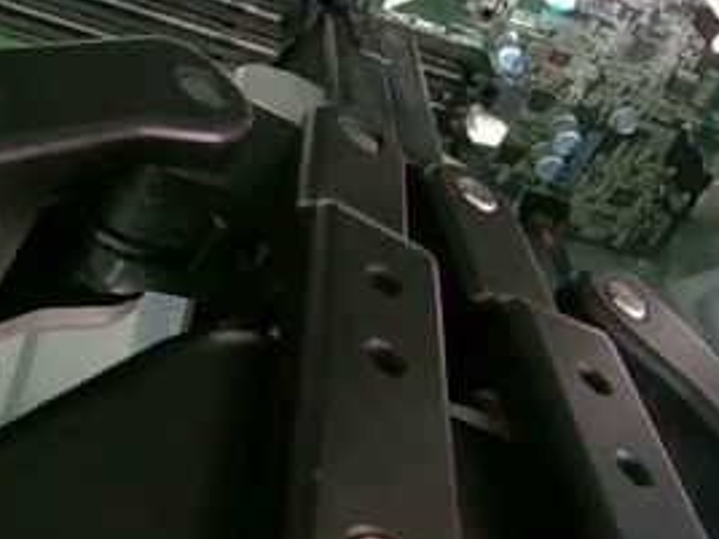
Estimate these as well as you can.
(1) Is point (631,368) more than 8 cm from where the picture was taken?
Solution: Yes
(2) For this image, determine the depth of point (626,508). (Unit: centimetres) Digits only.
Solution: 8.3
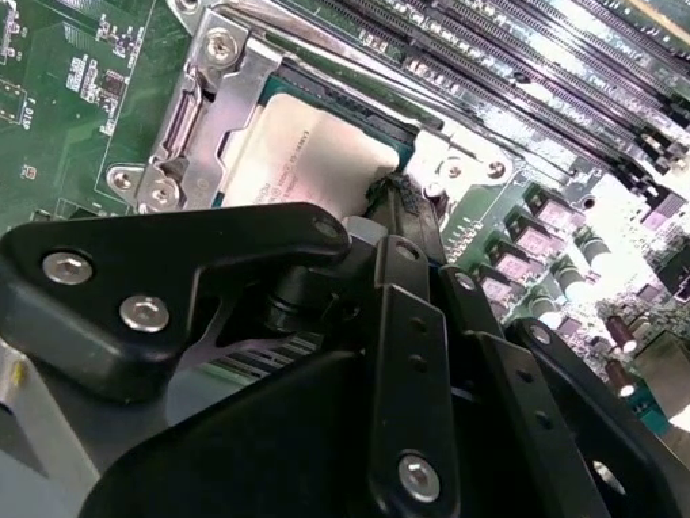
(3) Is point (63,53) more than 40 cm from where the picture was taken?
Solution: No
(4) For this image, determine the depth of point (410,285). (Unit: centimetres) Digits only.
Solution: 10.8
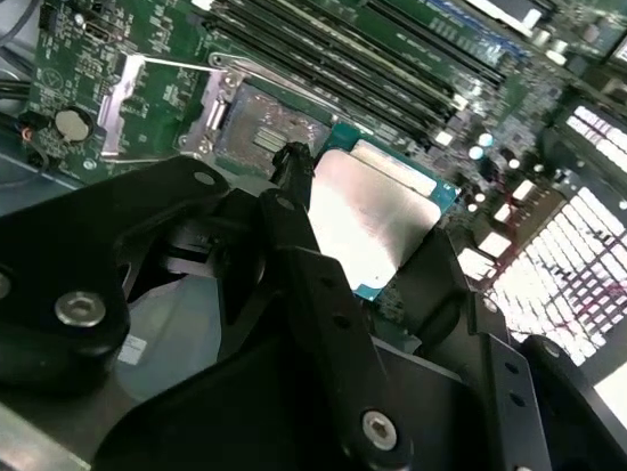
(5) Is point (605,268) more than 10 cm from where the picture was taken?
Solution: Yes
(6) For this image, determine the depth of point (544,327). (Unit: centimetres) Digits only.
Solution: 22.3
